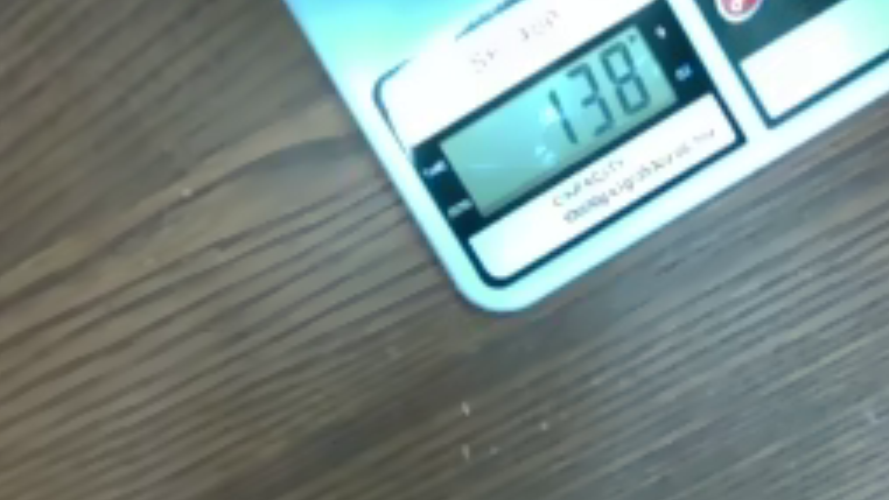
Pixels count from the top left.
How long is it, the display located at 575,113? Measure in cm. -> 5 centimeters.
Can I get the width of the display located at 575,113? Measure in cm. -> 2 centimeters.
